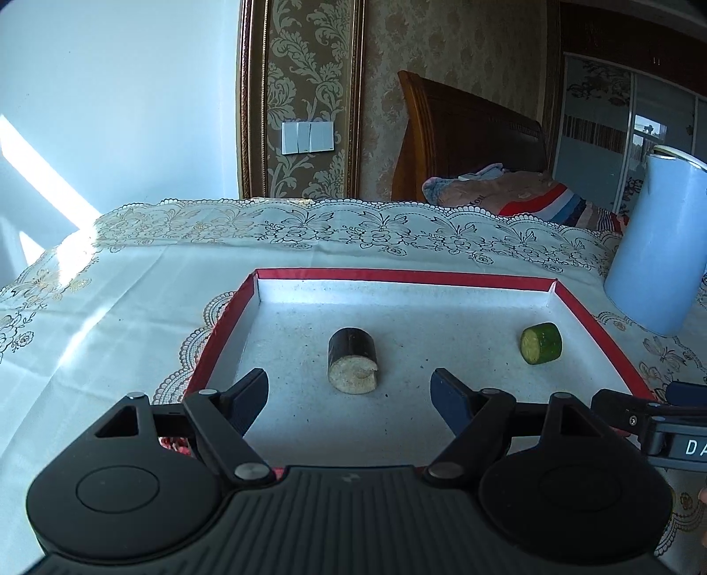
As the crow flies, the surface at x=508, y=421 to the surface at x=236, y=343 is 210 millimetres.
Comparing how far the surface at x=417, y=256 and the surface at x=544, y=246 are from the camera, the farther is the surface at x=544, y=246.
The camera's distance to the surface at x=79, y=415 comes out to 170 millimetres.
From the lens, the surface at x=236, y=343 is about 244 millimetres away.
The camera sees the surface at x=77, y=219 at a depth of 588 millimetres.
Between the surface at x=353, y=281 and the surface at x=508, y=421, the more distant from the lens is the surface at x=353, y=281.
